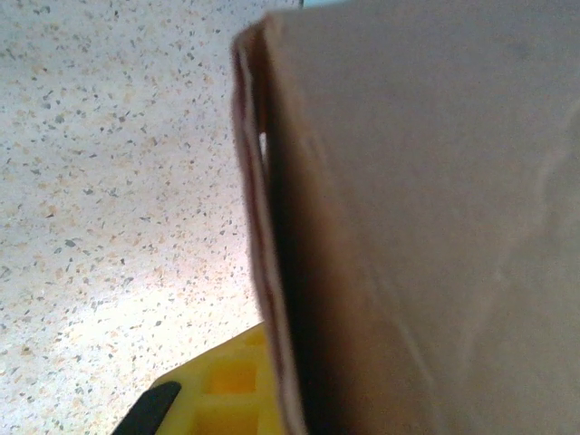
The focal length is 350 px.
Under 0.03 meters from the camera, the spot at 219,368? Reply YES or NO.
NO

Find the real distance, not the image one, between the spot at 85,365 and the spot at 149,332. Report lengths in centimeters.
It comes to 3.7 centimeters.

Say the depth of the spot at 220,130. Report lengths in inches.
Estimated at 9.2 inches.

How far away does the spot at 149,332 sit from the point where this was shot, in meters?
0.211 meters, roughly.

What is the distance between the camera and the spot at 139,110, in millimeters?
187 millimeters from the camera.

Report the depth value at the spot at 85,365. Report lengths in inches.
Depth: 7.2 inches.

